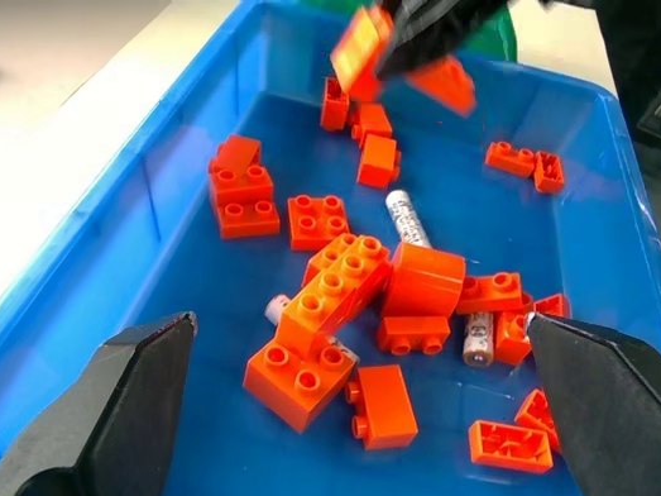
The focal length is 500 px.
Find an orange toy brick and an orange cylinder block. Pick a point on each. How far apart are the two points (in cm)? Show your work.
Orange toy brick: at (384, 420), depth ≈ 18.7 cm
Orange cylinder block: at (401, 334), depth ≈ 21.3 cm
Offset in the image plane ≈ 3.2 cm
Depth offset = 21.3 - 18.7 = 2.6 cm
Total distance = √(offset in the image plane² + depth offset²) = √(3.2² + 2.6²) = 4.1 cm
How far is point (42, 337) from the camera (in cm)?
15.5
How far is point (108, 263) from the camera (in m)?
0.185
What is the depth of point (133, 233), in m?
0.200
